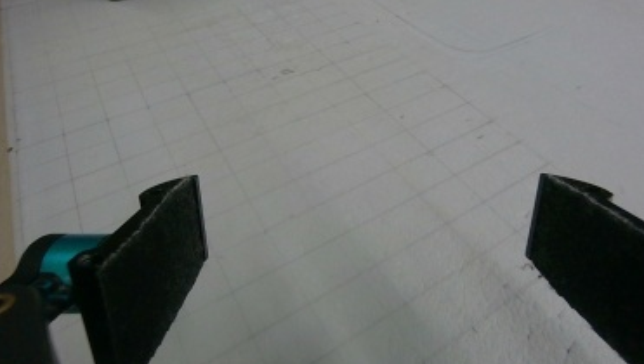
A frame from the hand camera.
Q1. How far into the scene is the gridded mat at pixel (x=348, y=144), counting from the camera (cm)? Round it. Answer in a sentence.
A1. The camera is separated from the gridded mat at pixel (x=348, y=144) by 20 cm.

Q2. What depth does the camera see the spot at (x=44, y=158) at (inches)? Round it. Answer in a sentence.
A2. The spot at (x=44, y=158) is at a depth of 8 in.

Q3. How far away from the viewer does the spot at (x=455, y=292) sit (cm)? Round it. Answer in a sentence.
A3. The distance between the lens and the spot at (x=455, y=292) is 15 cm.

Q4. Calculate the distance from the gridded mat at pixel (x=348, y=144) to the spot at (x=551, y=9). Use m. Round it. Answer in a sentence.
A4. Going straight from the gridded mat at pixel (x=348, y=144) to the spot at (x=551, y=9) covers 0.24 m.

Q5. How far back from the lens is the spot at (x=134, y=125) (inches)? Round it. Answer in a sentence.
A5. From where the picture was taken, the spot at (x=134, y=125) is about 9 in away.

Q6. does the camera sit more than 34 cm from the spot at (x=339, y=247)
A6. No.

